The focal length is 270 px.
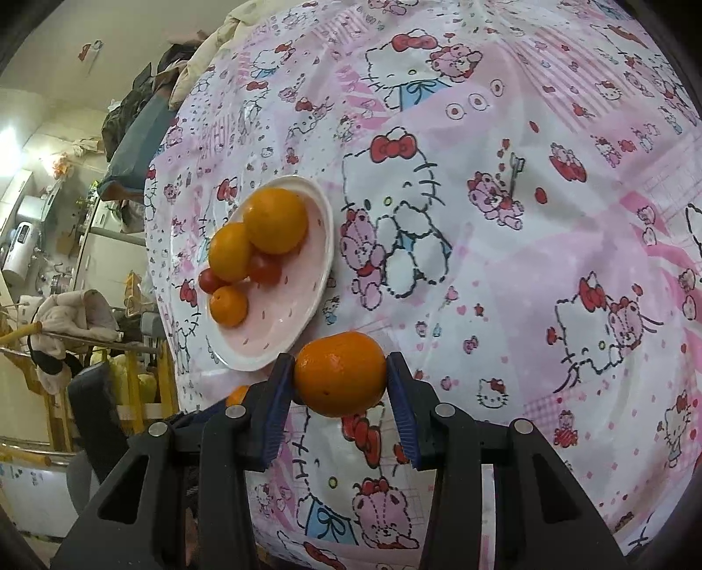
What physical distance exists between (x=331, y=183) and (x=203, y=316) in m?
0.239

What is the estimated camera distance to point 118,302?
5.965 ft

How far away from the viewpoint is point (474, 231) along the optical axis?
157mm

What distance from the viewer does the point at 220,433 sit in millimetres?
65

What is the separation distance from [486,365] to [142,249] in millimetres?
2980

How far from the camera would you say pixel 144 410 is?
1.213 m

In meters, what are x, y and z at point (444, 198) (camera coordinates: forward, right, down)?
(0.166, 0.070, -0.063)

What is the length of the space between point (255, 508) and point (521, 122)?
0.406m

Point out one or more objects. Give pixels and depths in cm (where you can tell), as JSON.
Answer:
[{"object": "pink Hello Kitty tablecloth", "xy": [527, 219], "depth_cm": 13.3}, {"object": "wooden rack", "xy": [66, 333]}]

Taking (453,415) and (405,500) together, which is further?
(405,500)

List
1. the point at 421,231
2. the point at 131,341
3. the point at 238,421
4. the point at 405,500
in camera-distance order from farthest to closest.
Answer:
1. the point at 131,341
2. the point at 421,231
3. the point at 405,500
4. the point at 238,421

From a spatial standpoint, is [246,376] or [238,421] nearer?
[238,421]

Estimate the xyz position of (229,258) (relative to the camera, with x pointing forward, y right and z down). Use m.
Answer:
(0.249, -0.108, -0.033)

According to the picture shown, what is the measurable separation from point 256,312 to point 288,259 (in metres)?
0.065

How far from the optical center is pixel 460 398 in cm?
13.1

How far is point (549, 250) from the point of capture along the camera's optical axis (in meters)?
0.119

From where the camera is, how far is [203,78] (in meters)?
0.476

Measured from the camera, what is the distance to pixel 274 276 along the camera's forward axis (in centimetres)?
25.4
